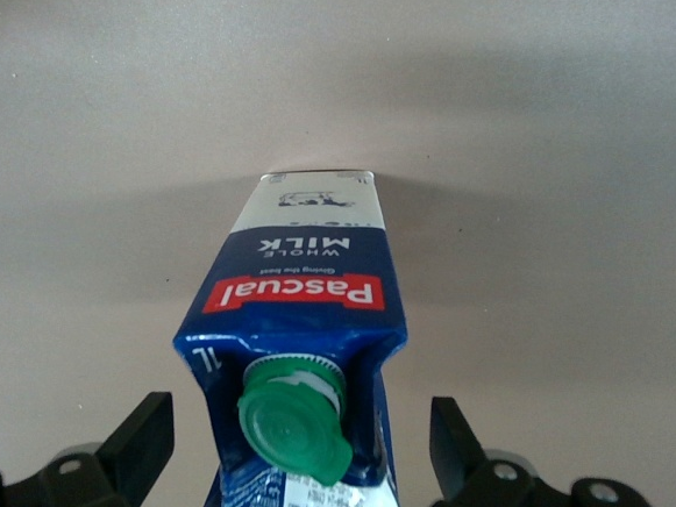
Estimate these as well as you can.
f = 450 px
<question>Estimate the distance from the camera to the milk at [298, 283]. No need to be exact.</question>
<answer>~15 cm.</answer>
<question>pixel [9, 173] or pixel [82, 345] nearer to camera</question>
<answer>Pixel [9, 173].</answer>
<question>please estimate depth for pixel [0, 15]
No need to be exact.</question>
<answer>~26 cm.</answer>
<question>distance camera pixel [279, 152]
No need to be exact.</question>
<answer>~30 cm.</answer>
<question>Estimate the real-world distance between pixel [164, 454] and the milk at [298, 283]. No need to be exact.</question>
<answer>~7 cm.</answer>
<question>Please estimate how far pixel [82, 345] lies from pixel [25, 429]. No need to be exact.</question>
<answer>~12 cm.</answer>
